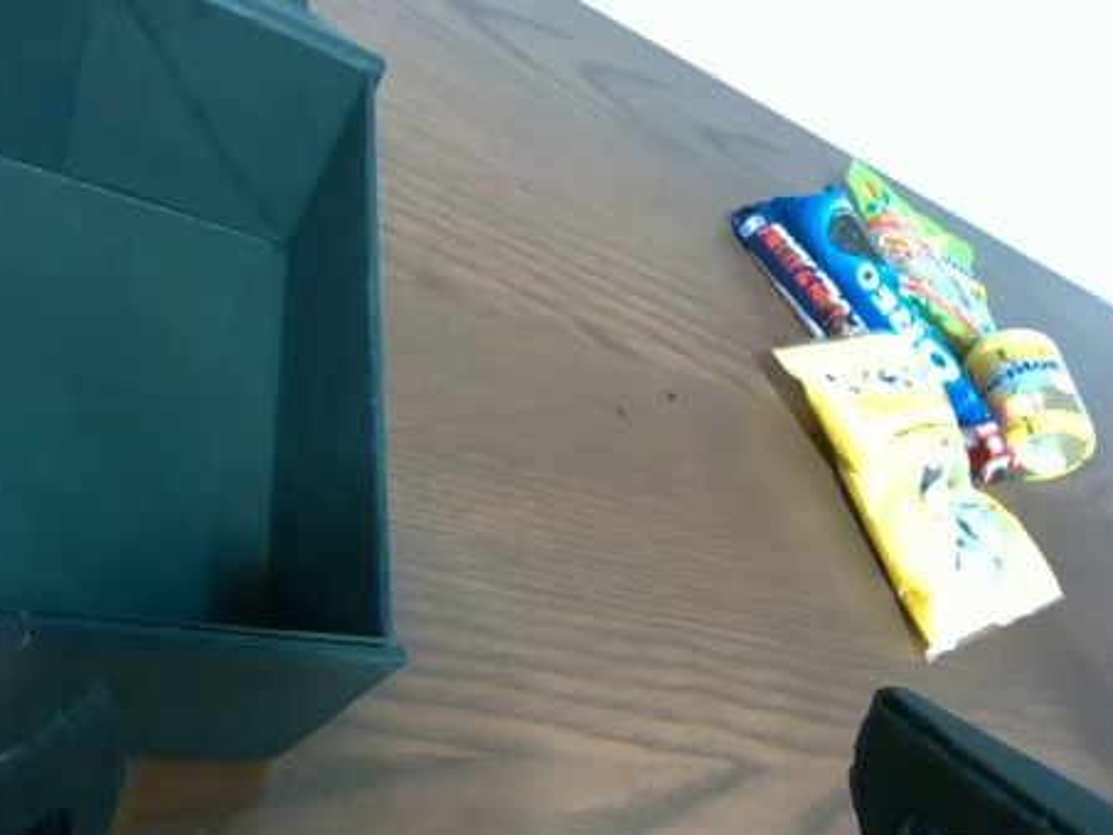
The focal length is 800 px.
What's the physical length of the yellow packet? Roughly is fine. Approximately 0.16 m.
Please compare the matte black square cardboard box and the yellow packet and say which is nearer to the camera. The matte black square cardboard box.
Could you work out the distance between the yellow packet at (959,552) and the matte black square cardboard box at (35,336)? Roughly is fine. Approximately 0.38 m.
